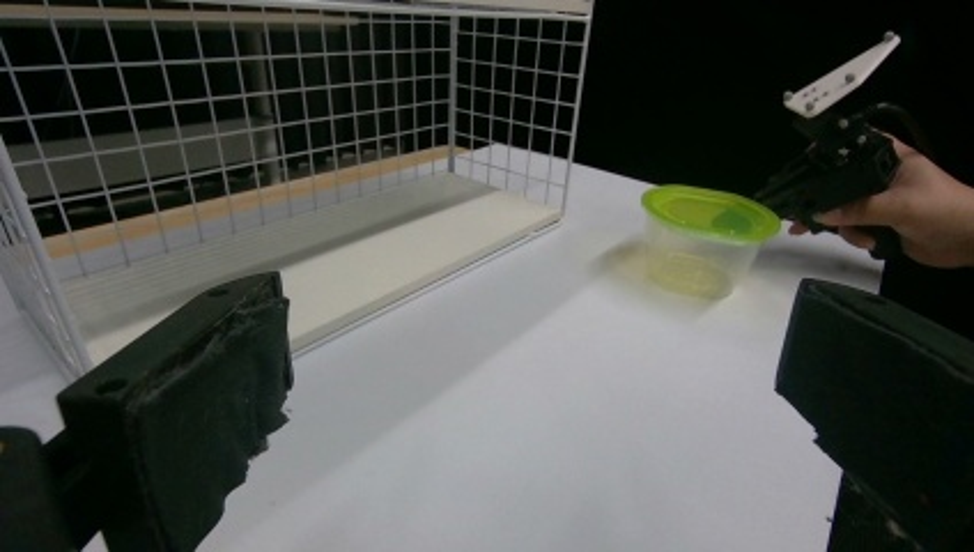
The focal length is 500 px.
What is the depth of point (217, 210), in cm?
46.8
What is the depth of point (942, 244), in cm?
38.1
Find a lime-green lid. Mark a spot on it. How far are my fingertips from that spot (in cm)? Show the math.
Where the fingertips would meet: pixel (529, 309), depth ≈ 11.4 cm
Lime-green lid: pixel (717, 215), depth ≈ 40.2 cm
Forward = object depth - fingertip depth = 40.2 - 11.4 = 28.8 cm
Right of the fingertips ≈ 17.7 cm
Down from the fingertips ≈ -5.7 cm
Straight-line distance = √(forward² + right² + down²) = √(28.8² + 17.7² + (-5.7)²) = 34.3 cm
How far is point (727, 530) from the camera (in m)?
0.22
